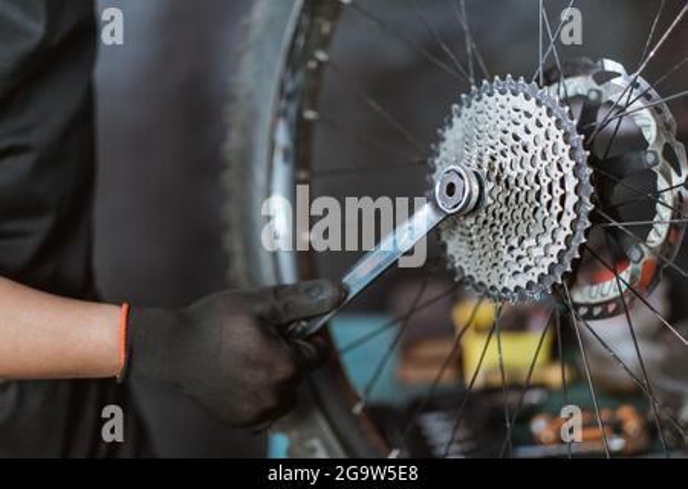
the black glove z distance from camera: 1.017 m
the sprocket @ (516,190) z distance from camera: 0.963 m
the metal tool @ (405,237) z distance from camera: 1.002 m
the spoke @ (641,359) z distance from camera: 1.020 m
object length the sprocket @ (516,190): 0.148 m
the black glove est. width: 0.094 m
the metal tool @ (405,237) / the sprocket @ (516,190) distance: 0.086 m
